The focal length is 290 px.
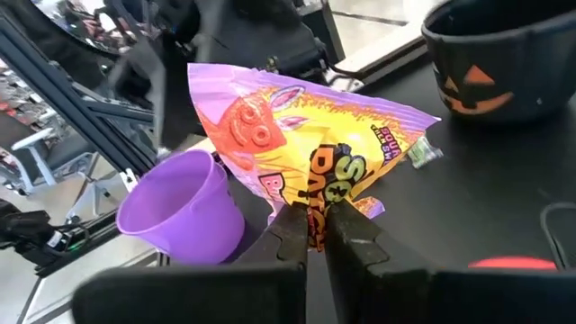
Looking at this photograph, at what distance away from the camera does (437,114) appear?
1.453 feet

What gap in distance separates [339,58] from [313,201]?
2.662 m

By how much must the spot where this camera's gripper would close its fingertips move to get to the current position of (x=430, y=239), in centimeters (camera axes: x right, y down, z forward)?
(14.2, 6.4, 19.9)

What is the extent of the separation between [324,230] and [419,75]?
1.765 feet

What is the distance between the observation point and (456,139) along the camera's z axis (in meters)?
0.394

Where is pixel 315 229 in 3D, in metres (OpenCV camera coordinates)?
(0.009, 0.022, 0.096)

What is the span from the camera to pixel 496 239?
0.281 meters

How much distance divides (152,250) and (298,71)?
0.396m

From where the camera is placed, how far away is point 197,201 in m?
0.338

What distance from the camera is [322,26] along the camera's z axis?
2350 mm

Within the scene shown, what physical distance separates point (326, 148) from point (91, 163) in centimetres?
300.8

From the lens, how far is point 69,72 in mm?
458

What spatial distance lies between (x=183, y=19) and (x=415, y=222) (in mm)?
303

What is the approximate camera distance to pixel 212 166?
1.227ft

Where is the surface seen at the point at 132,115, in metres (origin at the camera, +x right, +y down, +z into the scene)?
(-0.259, -0.077, 0.487)

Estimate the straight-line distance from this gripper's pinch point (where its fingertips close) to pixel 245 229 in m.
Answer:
0.349

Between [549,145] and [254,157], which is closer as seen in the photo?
[254,157]

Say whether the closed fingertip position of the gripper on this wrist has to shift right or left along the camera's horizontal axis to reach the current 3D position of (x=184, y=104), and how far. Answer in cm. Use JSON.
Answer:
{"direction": "left", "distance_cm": 7.7}

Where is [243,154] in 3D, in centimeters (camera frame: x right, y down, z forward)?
(-1.5, -0.3, 10.3)

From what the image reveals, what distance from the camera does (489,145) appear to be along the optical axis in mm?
364

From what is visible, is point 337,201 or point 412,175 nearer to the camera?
point 337,201

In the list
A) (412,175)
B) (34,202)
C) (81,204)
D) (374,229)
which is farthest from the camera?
(34,202)

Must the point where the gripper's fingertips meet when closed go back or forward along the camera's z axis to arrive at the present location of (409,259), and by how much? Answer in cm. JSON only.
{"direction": "back", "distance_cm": 4.9}

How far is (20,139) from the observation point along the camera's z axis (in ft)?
7.605

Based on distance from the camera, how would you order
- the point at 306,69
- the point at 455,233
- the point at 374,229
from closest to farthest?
the point at 374,229 < the point at 455,233 < the point at 306,69

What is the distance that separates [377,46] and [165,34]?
605 millimetres
